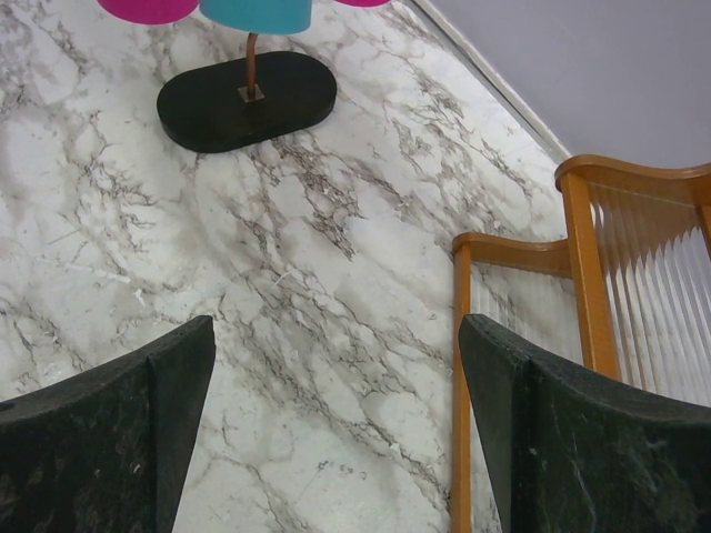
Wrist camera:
In the depth comparison of point column 346, row 177 and point column 308, row 323, the closer one is point column 308, row 323.
The picture puts point column 254, row 396 at a depth of 39 centimetres.
The distance between the lens and point column 592, row 79 is 54 centimetres.
Along the camera's viewing axis, point column 56, row 443 is 7 centimetres out.
A straight line from point column 592, row 79 to point column 308, row 323 would be 47 centimetres long.
The depth of point column 237, row 411 is 38 centimetres.
The 3D distance between point column 56, row 443 and point column 254, row 396 comes to 33 centimetres.
